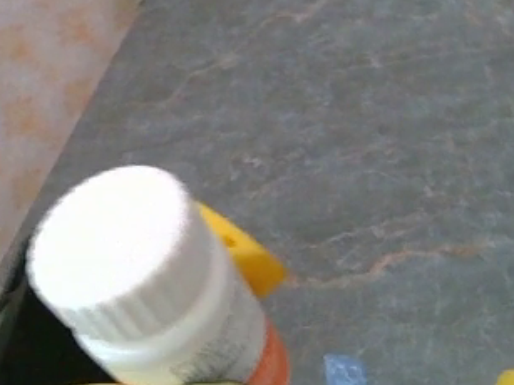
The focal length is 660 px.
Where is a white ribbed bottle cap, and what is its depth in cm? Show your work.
Pixel: (119, 256)
Endpoints: (60, 318), (186, 191)
Span in pixels = sqrt((186 - 60)^2 + (318 - 191)^2) = 179 px
Physical span: about 4.0 cm
Depth = focal length * physical span / span in pixels = 660 * 4.0 / 179 = 14.7 cm
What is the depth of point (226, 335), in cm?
16.1
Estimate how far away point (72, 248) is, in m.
0.153
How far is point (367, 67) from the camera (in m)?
0.580
